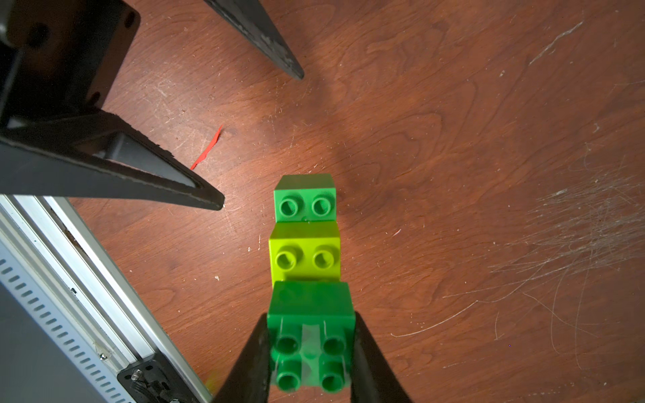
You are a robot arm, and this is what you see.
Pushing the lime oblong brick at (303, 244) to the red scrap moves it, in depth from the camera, farther
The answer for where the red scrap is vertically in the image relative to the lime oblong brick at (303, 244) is up.
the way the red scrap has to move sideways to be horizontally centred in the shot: right.
